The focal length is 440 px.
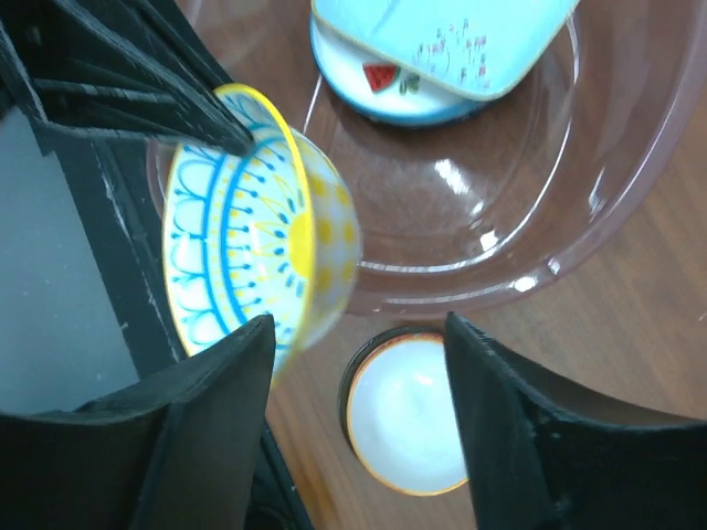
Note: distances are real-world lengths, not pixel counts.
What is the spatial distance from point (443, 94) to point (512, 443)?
34.5cm

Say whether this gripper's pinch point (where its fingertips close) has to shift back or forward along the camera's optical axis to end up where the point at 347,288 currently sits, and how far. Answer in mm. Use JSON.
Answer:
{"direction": "forward", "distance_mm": 21}

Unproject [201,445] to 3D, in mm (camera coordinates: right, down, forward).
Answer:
(-31, 34, 84)

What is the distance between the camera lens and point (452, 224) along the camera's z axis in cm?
41.3

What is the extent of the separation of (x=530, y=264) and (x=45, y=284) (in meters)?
0.527

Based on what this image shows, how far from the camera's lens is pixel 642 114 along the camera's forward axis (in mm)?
271

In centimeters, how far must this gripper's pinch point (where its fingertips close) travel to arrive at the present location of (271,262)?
9.0

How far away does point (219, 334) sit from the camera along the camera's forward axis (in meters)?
0.209

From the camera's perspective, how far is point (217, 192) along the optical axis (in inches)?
8.48

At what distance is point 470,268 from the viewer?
40.7cm

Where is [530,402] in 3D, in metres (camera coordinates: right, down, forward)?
(0.029, 0.023, 0.075)

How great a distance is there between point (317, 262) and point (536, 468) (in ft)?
0.295

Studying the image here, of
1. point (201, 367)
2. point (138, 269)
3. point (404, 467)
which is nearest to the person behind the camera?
point (201, 367)

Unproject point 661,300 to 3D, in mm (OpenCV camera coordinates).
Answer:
(259, 25, 372)

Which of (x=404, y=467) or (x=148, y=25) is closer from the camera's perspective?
(x=148, y=25)

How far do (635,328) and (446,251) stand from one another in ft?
0.578

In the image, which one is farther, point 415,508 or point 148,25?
point 415,508

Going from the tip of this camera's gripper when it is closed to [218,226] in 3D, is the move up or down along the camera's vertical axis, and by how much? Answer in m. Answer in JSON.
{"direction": "up", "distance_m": 0.041}

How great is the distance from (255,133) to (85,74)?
0.066 meters

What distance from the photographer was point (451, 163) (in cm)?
41.8

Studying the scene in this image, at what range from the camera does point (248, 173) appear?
0.211 meters

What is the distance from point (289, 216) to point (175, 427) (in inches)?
6.04

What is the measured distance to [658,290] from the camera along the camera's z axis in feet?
1.223

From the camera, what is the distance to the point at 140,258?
47.7 centimetres

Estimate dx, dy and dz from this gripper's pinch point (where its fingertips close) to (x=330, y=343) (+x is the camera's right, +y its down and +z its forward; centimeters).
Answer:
(-3.0, 5.3, 27.9)

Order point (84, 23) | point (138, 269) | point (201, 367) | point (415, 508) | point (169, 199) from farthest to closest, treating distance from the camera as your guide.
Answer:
point (138, 269) > point (415, 508) > point (169, 199) > point (84, 23) > point (201, 367)
